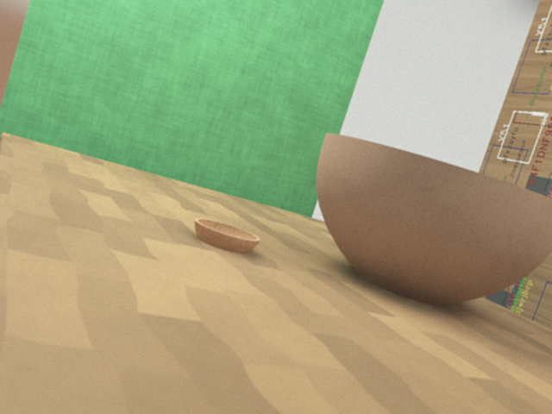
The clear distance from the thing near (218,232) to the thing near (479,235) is 7 cm.
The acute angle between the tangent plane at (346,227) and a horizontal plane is 52 degrees.
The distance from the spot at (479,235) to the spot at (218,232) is 20 cm.
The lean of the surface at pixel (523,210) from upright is 3 degrees.
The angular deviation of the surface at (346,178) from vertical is 12 degrees.
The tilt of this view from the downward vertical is 85 degrees.
